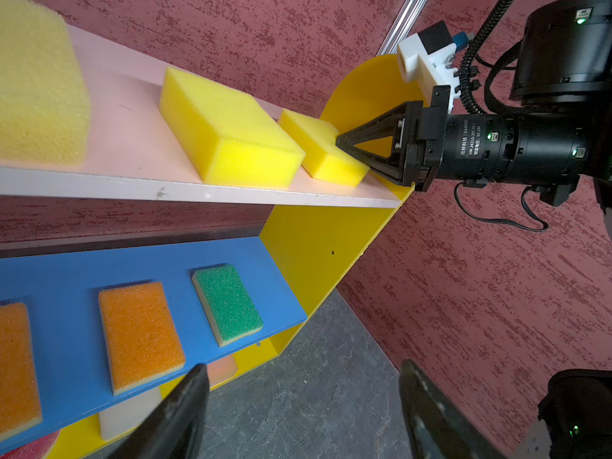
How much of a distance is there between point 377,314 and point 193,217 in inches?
23.76

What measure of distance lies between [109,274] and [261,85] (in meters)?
0.44

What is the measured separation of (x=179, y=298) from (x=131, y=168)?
11.81 inches

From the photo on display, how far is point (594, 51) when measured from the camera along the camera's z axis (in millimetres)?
180

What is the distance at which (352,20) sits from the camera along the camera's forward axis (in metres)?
0.59

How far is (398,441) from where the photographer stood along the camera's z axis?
56.0 centimetres

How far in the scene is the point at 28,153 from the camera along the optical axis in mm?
100

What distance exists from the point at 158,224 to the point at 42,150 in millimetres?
601

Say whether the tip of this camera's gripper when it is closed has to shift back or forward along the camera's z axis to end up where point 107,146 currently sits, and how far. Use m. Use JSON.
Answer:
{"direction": "forward", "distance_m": 0.038}

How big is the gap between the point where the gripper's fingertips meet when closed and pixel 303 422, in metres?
0.49

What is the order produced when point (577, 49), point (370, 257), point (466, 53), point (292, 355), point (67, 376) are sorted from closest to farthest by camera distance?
point (577, 49), point (466, 53), point (67, 376), point (292, 355), point (370, 257)

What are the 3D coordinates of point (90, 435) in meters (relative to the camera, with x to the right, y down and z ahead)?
(-0.280, 0.251, 0.334)

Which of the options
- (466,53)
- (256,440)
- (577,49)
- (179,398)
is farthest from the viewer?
(256,440)

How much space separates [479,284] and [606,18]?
0.55 meters

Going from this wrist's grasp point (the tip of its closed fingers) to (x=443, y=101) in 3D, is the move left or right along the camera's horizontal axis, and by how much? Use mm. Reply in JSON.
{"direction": "right", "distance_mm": 114}

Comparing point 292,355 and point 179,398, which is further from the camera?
point 292,355

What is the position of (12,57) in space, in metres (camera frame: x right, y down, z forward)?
(-0.116, -0.064, 0.101)

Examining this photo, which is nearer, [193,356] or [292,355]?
[193,356]

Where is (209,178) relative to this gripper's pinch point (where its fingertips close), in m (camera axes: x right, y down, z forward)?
(-0.055, -0.079, 0.058)

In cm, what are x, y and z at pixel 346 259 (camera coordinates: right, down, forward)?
(6.5, 4.6, 41.7)

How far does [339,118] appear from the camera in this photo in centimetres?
41.9

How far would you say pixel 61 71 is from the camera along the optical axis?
11.1cm

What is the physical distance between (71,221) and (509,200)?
920 millimetres

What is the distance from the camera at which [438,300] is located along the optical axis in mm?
682

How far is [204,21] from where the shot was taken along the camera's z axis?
418 millimetres

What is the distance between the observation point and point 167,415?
7.0 cm

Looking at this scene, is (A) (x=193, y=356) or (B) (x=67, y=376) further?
(A) (x=193, y=356)
